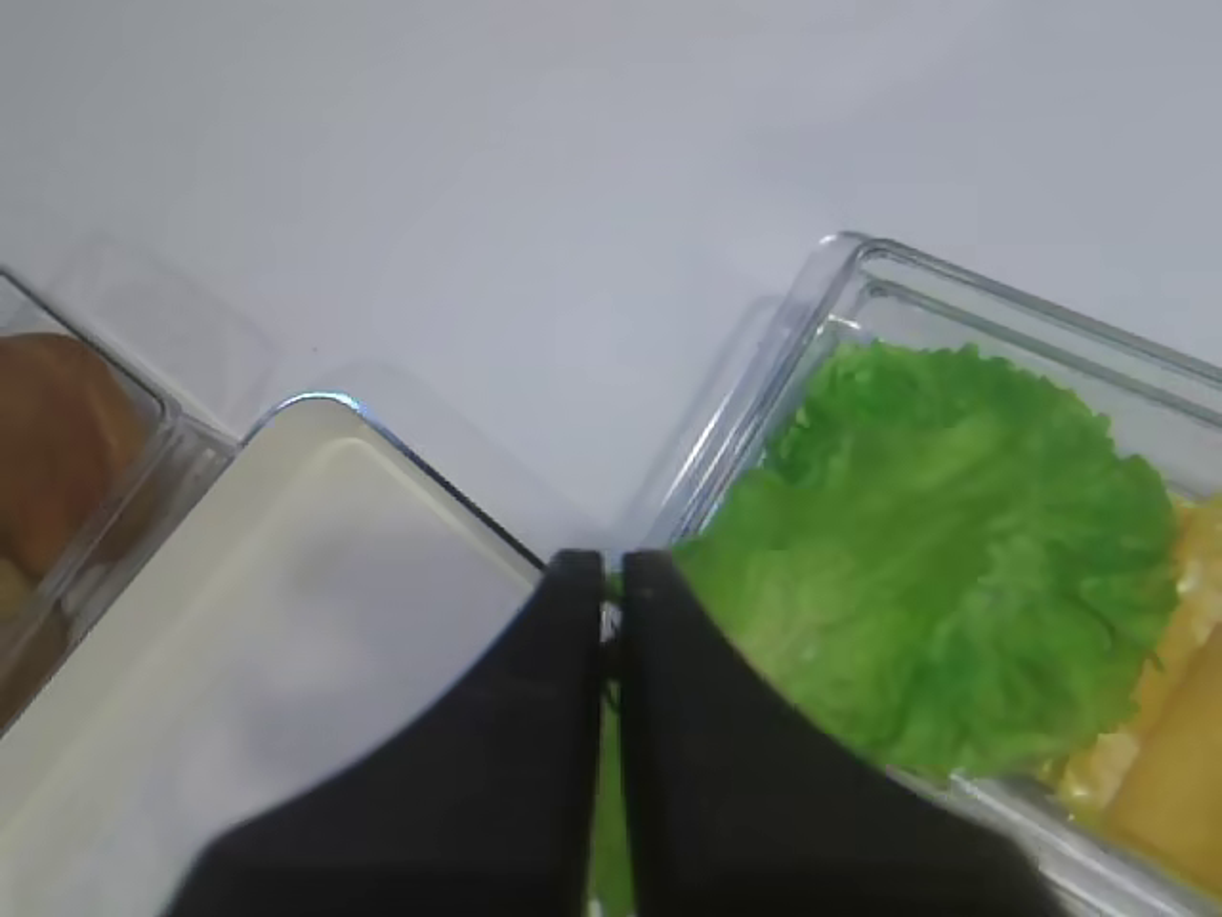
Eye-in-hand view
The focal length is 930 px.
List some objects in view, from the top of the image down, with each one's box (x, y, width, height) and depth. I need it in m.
1. clear plastic container: [647, 235, 575, 680]; 0.288 m
2. clear plastic container: [0, 271, 231, 461]; 0.364 m
3. brown bread bun: [0, 334, 145, 247]; 0.348 m
4. green lettuce leaf: [674, 344, 502, 435]; 0.257 m
5. white tray: [0, 395, 538, 522]; 0.353 m
6. yellow food item: [1056, 499, 166, 319]; 0.232 m
7. yellow food item: [0, 558, 31, 63]; 0.356 m
8. yellow food item: [1106, 630, 116, 262]; 0.225 m

